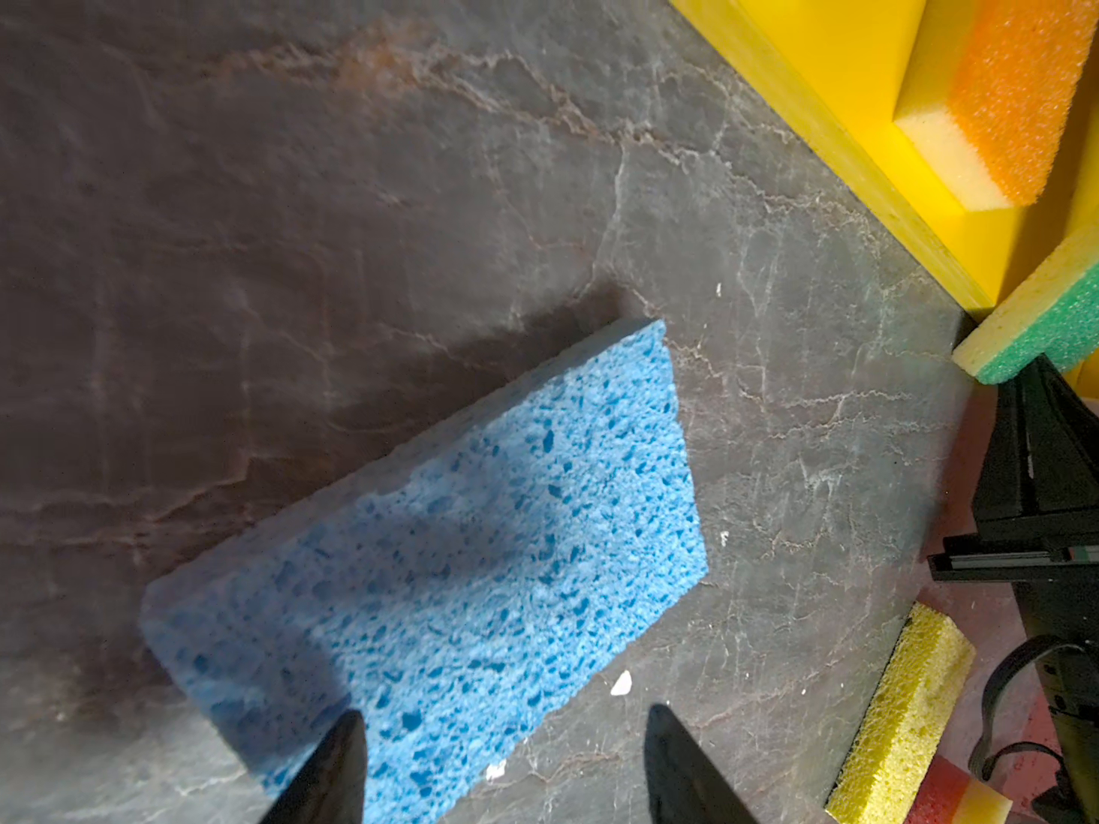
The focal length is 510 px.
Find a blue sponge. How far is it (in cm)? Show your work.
Location: (453, 561)
Opposite edges: (232, 749), (693, 486)
Apparent size = √((693 - 232)² + (749 - 486)²) = 531 px
Actual size ≈ 11.9 cm
Distance from the camera = focal length · actual size / apparent size = 510 · 11.9 / 531 = 11.4 cm
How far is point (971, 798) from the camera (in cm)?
30.1
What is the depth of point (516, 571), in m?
0.116
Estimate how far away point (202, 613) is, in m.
0.083
